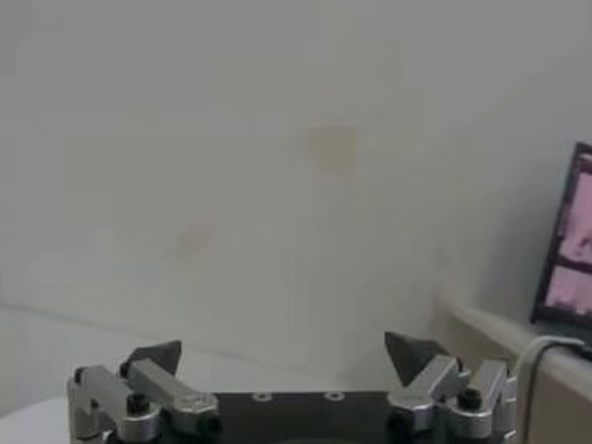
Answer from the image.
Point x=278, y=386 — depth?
Roughly 63.2 centimeters
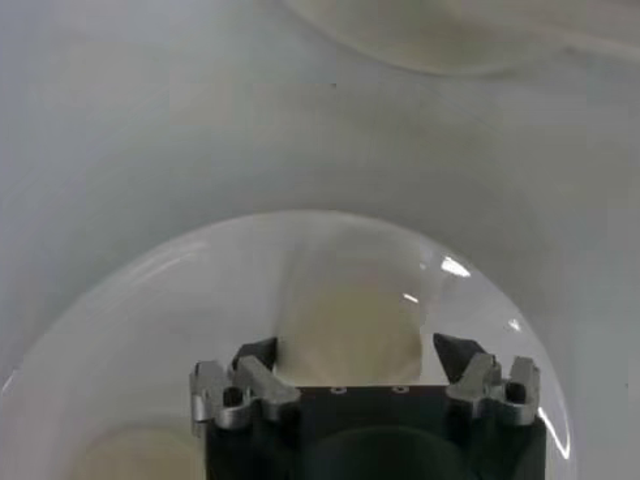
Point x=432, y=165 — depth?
Roughly 24.9 centimeters
